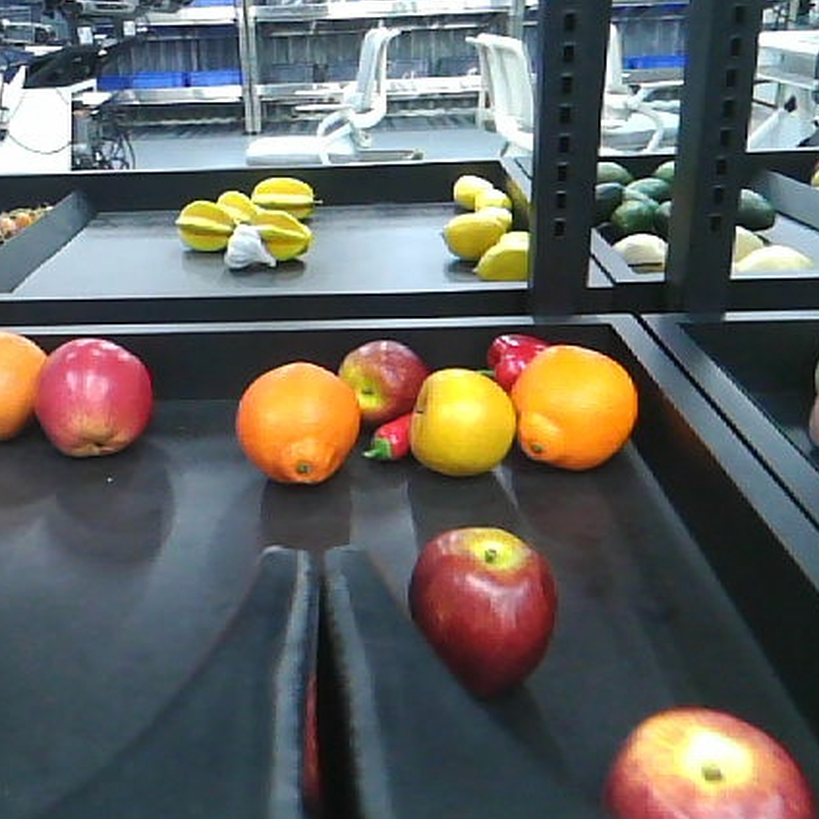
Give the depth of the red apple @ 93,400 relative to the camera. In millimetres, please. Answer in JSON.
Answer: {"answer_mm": 771}
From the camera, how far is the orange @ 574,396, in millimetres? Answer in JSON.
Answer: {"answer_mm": 692}
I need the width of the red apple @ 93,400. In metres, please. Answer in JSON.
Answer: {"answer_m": 0.092}
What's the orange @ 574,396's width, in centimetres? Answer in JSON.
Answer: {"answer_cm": 8.7}
